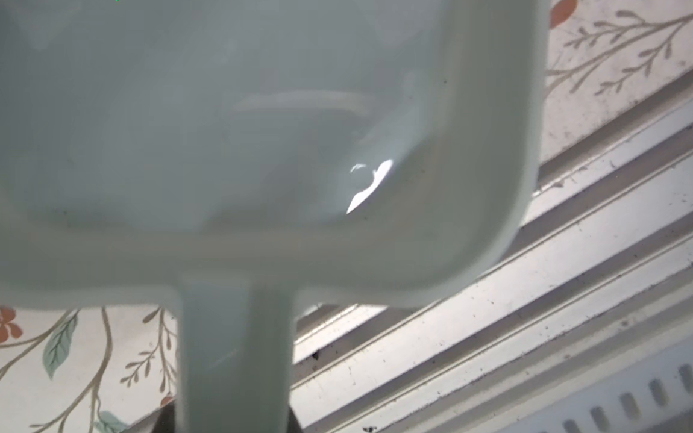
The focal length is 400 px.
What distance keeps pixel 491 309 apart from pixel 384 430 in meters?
0.066

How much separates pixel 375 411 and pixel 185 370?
0.422 feet

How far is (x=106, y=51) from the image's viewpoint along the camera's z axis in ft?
0.280

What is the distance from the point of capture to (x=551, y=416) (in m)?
0.202

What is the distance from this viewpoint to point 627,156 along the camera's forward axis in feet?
0.510

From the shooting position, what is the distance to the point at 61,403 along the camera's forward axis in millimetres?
138

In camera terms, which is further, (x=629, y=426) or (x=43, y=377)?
(x=629, y=426)

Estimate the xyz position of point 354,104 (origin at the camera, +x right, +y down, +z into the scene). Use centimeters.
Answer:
(0.1, -2.8, 11.1)

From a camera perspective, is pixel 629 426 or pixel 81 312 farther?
pixel 629 426

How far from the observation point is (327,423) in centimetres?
17.8

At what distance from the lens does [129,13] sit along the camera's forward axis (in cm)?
8.6

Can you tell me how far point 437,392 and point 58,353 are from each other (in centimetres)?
14.9

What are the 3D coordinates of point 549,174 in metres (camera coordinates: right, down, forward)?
(0.060, -0.013, 0.151)

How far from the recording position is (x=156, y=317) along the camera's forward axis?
13.3cm

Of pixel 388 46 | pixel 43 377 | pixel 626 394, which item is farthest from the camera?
pixel 626 394

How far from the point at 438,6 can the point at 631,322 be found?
0.445ft

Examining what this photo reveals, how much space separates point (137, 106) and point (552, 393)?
18.8cm

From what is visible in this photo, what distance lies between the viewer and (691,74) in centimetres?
14.9

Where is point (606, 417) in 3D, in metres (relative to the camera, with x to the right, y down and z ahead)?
(0.100, 0.076, 0.210)

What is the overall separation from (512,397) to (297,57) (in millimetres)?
157

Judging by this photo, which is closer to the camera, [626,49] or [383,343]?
[626,49]

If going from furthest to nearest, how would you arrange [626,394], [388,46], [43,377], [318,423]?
[626,394], [318,423], [43,377], [388,46]

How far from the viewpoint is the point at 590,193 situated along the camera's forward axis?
0.159 metres
